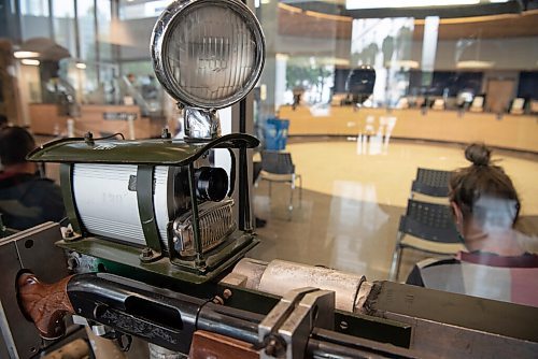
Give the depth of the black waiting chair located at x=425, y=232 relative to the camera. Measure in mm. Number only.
3102
